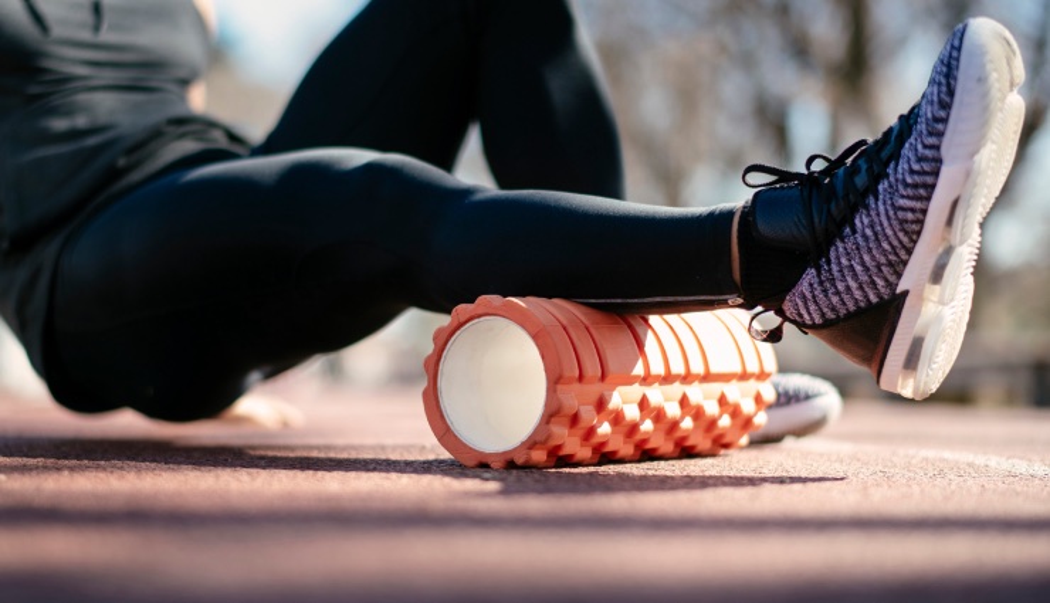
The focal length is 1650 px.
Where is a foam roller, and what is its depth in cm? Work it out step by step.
Position in the image: (593, 383)
Edges: (426, 386), (769, 383)
Size in pixels = √((769 − 426)² + (386 − 383)²) = 343 px
Real size ≈ 27.9 cm
Depth = focal length × real size ÷ size in pixels = 1650 × 27.9 ÷ 343 = 134.2 cm
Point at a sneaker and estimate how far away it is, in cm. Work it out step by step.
Position in the image: (900, 217)
Edges: (835, 348), (999, 24)
Size in pixels = √((999 − 835)² + (348 − 24)²) = 363 px
Real size ≈ 26.1 cm
Depth = focal length × real size ÷ size in pixels = 1650 × 26.1 ÷ 363 = 118.6 cm
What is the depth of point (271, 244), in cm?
136.0
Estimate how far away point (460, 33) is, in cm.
164.1
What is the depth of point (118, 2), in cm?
168.5
